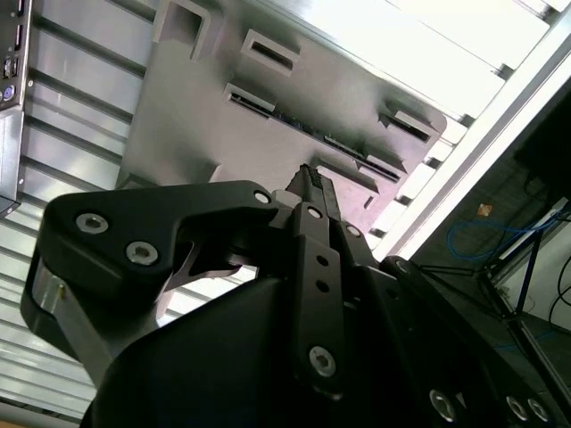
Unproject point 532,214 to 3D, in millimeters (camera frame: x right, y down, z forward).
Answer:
(850, 12, 1200)

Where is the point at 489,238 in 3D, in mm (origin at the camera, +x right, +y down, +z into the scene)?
(743, 100, 1271)

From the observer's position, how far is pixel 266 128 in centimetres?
27.2

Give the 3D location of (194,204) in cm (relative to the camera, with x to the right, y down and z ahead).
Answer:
(-2.5, -0.2, 9.8)

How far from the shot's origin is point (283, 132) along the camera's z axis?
27.3 centimetres

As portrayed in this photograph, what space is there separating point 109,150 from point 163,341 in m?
0.276

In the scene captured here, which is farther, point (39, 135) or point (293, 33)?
point (39, 135)

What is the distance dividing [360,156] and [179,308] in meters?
0.263

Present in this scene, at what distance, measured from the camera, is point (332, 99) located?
0.258 metres

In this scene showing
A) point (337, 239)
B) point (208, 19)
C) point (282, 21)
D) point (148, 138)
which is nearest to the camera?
point (337, 239)

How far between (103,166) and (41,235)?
25.7 cm

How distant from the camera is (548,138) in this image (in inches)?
41.23

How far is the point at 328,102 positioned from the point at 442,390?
222mm

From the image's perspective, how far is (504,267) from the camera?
1.212 m

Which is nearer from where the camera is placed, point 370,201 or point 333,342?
point 333,342

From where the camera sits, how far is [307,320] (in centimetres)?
7.3

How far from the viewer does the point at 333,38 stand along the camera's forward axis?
0.242m

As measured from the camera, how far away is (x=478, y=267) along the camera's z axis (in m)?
1.339

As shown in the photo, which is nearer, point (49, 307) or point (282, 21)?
point (49, 307)

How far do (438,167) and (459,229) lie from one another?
3.617 feet

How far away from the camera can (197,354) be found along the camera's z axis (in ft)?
0.206

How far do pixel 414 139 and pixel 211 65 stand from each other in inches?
6.02

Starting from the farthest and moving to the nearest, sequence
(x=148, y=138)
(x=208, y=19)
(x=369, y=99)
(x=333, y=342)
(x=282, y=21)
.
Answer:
(x=148, y=138), (x=369, y=99), (x=282, y=21), (x=208, y=19), (x=333, y=342)
